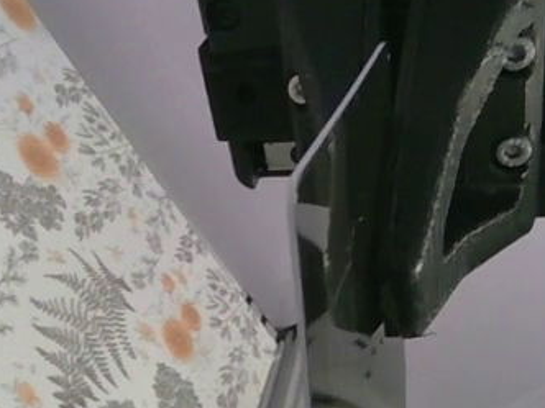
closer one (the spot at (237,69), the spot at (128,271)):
spot at (237,69)
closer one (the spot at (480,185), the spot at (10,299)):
spot at (480,185)
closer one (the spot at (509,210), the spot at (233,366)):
spot at (509,210)
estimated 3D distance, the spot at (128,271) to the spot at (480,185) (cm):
48.2
